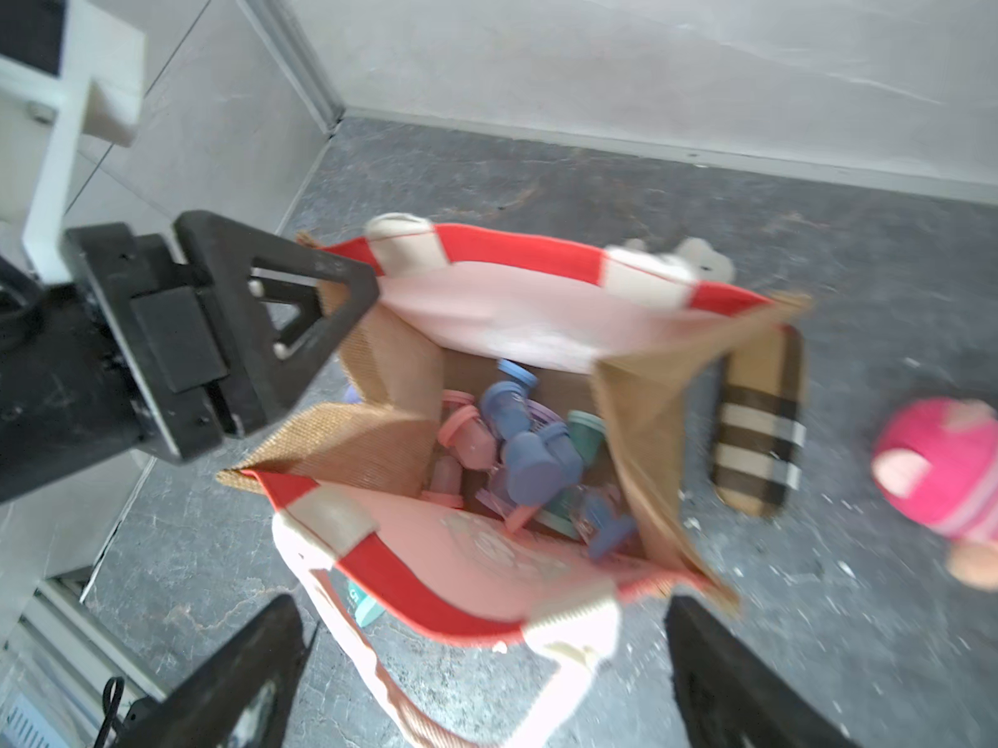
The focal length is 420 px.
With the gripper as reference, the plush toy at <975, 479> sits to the right.
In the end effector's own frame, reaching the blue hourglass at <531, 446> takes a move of 2.8 cm right, 10.1 cm down and 20.2 cm forward.
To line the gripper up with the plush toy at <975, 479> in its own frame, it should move 31.6 cm right and 9.2 cm down.
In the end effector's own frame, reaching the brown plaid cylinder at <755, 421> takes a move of 21.4 cm right, 9.8 cm down and 23.1 cm forward.
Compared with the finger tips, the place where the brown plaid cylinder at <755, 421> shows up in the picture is higher.
